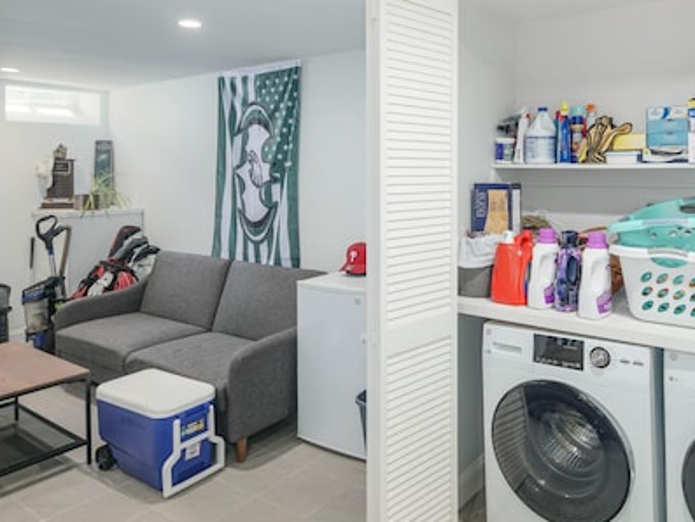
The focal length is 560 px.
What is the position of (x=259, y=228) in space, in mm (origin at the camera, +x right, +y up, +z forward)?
(-622, 248, 4207)

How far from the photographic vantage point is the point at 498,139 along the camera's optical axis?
255 centimetres

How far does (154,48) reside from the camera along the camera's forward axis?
365 centimetres

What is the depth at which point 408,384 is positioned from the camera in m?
1.99

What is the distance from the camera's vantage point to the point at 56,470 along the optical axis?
10.3ft

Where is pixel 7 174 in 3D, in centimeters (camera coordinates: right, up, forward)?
(-287, 77, 519)

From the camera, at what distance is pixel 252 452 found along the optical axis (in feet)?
10.6

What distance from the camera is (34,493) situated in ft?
9.63

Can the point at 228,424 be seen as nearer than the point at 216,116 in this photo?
Yes

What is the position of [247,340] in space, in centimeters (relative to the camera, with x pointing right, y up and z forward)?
(-64, -51, 385)

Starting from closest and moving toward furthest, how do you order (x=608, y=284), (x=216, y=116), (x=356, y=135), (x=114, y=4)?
(x=608, y=284) → (x=114, y=4) → (x=356, y=135) → (x=216, y=116)

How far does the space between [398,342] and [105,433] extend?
1834 mm

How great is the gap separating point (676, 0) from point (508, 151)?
965 mm

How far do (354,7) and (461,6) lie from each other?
0.57m

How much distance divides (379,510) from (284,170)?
2.59m

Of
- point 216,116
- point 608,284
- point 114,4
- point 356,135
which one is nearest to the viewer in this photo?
point 608,284

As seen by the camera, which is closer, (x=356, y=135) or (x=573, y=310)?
(x=573, y=310)

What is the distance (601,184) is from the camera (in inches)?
96.8

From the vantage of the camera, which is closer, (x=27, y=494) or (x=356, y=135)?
(x=27, y=494)

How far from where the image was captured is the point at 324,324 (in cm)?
308

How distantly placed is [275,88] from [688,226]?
300cm

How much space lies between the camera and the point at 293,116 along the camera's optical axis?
385 centimetres

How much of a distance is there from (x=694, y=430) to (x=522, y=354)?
597mm
